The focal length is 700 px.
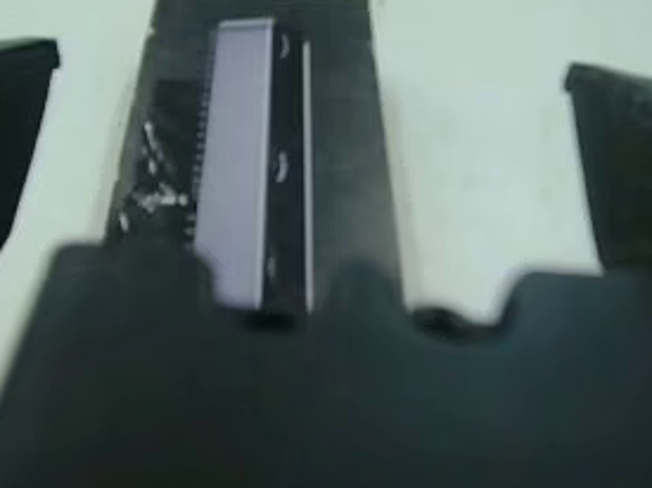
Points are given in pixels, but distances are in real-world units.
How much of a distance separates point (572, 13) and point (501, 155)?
67mm

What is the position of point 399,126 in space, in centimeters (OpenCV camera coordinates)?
(1.9, -3.0, 17.6)

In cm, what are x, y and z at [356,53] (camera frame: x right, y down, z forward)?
(0.7, -4.3, 15.3)

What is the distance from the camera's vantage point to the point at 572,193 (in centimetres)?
17.1

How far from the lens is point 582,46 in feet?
0.657

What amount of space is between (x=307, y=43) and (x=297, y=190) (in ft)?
0.134

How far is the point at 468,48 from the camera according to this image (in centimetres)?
19.5

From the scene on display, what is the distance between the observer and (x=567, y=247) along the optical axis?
16.2cm

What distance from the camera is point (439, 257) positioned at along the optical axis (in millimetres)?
157

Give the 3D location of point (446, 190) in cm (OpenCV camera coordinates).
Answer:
(2.9, -1.3, 16.7)

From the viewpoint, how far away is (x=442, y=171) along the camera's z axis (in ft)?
0.556

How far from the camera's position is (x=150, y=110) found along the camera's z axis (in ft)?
0.458

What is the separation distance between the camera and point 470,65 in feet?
0.630

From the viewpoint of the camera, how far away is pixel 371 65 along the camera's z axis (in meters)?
0.152
